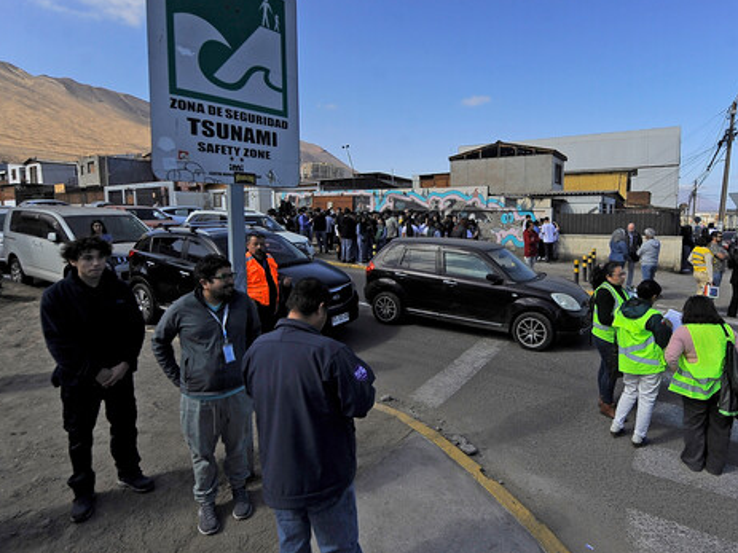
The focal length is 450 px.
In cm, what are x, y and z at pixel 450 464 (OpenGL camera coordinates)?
(67, -152, -373)

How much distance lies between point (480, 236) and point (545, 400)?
1491 cm

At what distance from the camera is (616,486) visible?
11.7ft

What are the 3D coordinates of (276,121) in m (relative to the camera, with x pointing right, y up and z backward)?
(-0.67, 1.14, -3.37)

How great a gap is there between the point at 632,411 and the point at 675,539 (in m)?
2.00

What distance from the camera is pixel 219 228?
8403 millimetres

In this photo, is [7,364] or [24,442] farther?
[7,364]

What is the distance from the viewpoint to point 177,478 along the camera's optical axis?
362 centimetres

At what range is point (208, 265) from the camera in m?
2.99

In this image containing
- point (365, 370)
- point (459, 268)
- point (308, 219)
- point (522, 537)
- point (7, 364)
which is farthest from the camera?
point (308, 219)

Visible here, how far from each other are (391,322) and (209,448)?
5349 millimetres

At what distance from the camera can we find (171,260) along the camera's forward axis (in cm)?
794

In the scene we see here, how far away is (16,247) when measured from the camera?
1106 centimetres

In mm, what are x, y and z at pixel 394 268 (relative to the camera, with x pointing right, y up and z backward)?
(482, 154, -8173)

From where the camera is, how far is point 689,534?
3009mm

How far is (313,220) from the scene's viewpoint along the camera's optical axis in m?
19.7

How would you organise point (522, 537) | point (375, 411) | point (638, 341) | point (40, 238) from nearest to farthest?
point (522, 537)
point (638, 341)
point (375, 411)
point (40, 238)

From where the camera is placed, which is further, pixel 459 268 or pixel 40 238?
pixel 40 238

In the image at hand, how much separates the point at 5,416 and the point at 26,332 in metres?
3.32

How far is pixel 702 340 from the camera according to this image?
11.5 ft

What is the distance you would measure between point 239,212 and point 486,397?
141 inches

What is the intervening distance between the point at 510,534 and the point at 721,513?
167 centimetres

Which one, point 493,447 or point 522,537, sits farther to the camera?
point 493,447
